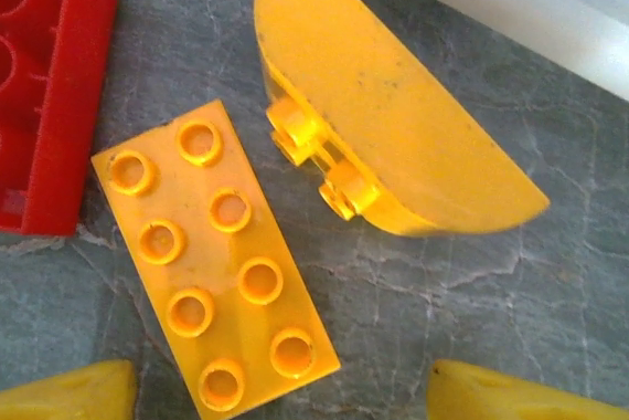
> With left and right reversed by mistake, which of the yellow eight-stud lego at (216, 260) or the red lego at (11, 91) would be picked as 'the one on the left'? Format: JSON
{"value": "the yellow eight-stud lego"}
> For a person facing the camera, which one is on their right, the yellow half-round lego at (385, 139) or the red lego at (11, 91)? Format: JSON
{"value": "the red lego"}
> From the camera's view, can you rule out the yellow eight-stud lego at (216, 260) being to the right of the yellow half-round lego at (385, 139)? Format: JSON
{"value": "yes"}
